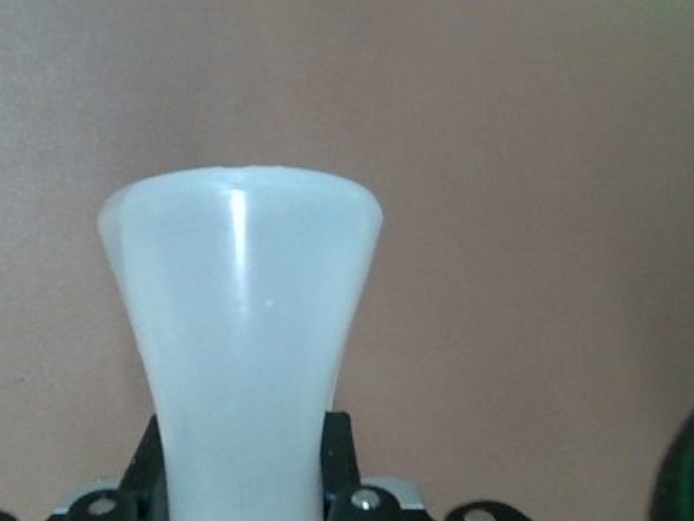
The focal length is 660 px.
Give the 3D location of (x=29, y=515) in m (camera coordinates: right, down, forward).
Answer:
(-0.142, 0.114, 0.289)

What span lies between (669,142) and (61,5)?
0.377 m

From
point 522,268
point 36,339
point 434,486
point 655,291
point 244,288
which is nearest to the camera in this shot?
point 244,288

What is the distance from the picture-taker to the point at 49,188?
305 mm

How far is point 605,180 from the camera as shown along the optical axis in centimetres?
41.3

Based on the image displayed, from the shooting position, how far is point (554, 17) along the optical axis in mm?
416

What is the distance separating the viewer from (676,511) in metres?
0.391

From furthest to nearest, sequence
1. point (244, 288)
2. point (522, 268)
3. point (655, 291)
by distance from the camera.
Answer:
point (655, 291) > point (522, 268) > point (244, 288)

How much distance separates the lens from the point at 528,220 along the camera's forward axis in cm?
39.2

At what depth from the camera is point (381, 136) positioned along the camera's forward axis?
0.366 metres

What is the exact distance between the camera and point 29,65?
1.009 ft

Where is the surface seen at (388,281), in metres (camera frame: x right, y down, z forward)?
(0.022, 0.011, 0.358)

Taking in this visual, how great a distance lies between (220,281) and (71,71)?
231 mm

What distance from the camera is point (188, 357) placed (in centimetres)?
13.9

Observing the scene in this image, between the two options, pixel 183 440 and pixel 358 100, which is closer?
pixel 183 440

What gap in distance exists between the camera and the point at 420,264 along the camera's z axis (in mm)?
365

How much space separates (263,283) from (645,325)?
0.334m

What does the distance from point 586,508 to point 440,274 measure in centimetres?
15.1

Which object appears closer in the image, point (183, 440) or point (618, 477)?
point (183, 440)

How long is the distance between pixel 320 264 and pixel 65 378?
205mm

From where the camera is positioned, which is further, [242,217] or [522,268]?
[522,268]

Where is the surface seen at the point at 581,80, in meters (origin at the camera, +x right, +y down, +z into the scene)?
(0.147, -0.114, 0.417)

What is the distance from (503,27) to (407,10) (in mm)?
65
